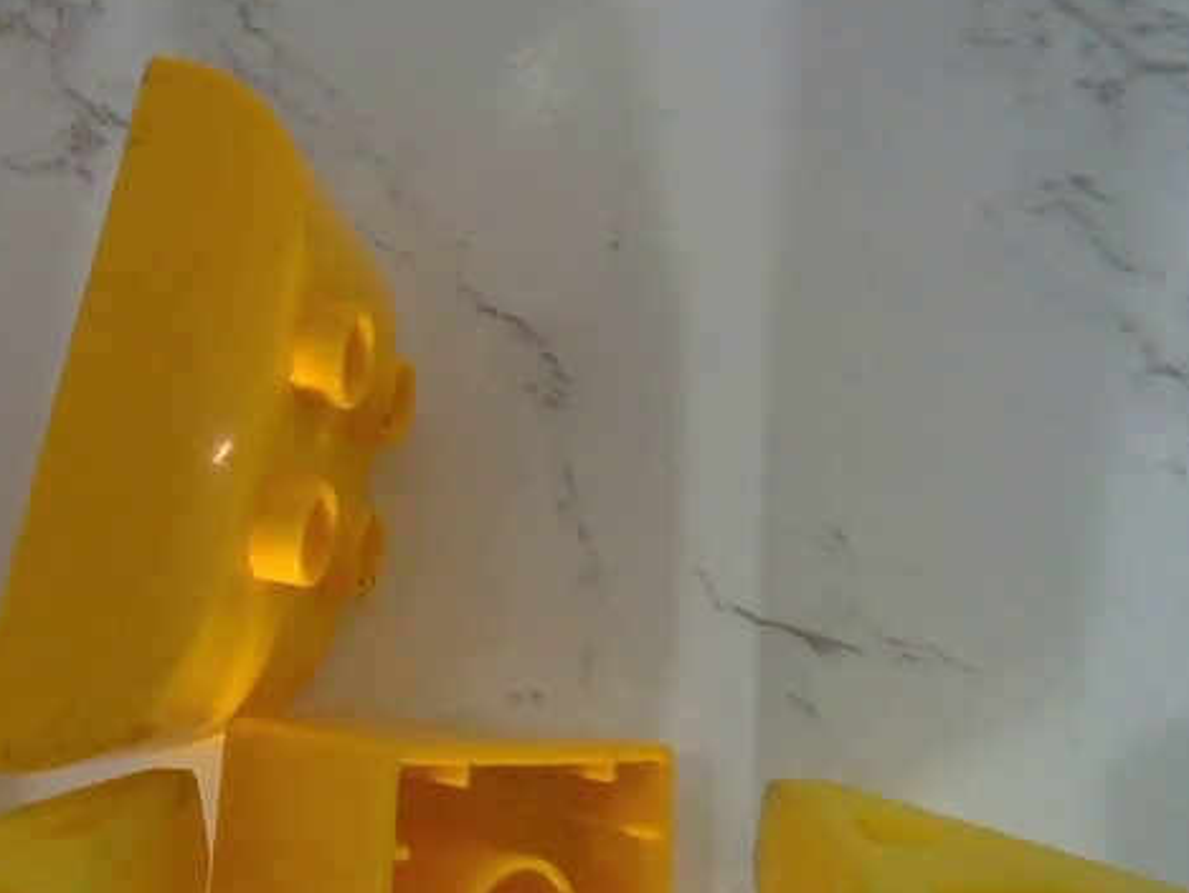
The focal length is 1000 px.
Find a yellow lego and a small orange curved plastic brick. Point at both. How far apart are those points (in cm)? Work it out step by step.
Yellow lego: pixel (452, 889), depth ≈ 7.8 cm
Small orange curved plastic brick: pixel (199, 541), depth ≈ 7.9 cm
Offset in the image plane ≈ 3.4 cm
Depth offset = 7.9 − 7.8 = 0.1 cm
Distance = √(offset in the image plane² + depth offset²) = √(3.4² + 0.1²) = 3.4 cm
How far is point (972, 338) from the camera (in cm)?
10.3
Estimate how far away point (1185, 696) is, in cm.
9.2
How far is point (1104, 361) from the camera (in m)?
0.100
